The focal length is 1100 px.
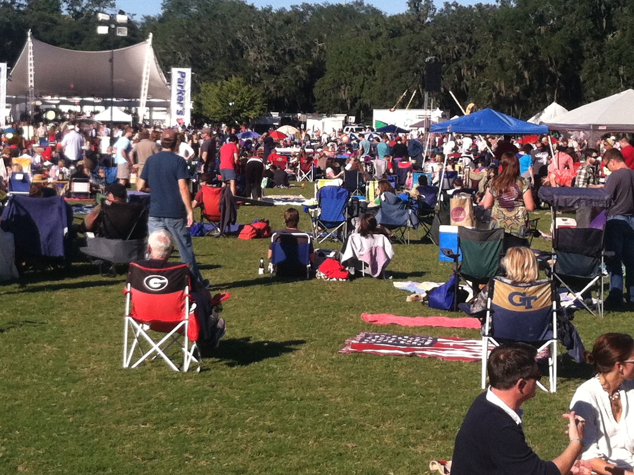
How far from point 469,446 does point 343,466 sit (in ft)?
4.40

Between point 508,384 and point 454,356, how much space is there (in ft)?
14.5

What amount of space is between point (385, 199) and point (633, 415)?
1202 centimetres

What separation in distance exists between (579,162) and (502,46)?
3494 cm

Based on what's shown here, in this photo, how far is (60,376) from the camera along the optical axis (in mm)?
8569

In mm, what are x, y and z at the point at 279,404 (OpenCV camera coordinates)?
(-274, 1183, 7928)

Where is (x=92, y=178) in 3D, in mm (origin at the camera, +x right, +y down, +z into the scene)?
(-4505, -1189, 21801)

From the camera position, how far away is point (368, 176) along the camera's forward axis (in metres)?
25.4

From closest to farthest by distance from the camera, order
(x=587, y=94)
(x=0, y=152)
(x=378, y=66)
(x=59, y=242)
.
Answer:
(x=59, y=242), (x=0, y=152), (x=587, y=94), (x=378, y=66)

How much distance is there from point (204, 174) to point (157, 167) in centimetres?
1351

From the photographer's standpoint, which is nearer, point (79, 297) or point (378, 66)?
point (79, 297)

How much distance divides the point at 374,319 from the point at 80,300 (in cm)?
325

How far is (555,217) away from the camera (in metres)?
17.0

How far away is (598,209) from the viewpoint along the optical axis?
13.5 metres

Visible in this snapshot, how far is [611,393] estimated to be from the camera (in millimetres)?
5975

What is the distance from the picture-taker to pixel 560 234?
1128cm

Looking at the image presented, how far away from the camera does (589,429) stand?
5.93m

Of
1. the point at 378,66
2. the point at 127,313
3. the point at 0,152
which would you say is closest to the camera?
the point at 127,313

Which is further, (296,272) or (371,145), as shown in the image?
(371,145)

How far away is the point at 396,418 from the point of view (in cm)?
765

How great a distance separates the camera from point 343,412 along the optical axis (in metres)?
7.76

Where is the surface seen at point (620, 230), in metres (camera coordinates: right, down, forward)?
(3.38, -0.09, 12.54)

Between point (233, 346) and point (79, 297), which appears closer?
point (233, 346)
